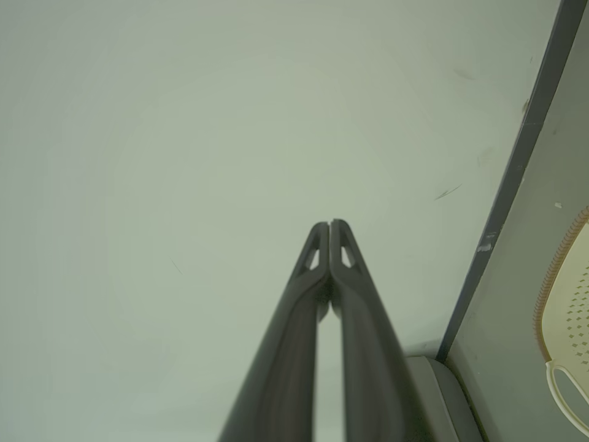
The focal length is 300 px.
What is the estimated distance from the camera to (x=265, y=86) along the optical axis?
18.20 inches

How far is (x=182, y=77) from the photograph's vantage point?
44.4 cm

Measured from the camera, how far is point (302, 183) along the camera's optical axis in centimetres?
53.6

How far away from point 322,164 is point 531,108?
0.410m

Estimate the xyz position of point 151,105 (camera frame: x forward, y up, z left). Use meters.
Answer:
(0.456, 0.171, 0.212)

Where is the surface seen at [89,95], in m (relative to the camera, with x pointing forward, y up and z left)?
(0.443, 0.181, 0.295)

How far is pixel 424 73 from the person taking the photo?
0.475m

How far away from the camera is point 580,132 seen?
0.433 meters

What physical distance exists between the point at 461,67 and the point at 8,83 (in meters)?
0.686

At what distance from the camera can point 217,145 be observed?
1.613 feet

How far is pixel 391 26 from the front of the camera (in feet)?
1.413

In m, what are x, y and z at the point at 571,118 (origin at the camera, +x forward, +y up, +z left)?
(0.446, 0.167, -0.453)

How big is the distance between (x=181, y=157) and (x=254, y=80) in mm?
169

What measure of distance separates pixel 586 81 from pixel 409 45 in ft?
0.900

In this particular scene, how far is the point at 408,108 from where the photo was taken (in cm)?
49.6

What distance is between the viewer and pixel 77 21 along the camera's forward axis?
1.294 ft

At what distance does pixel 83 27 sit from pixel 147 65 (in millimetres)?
85

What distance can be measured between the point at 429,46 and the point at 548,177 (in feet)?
1.063
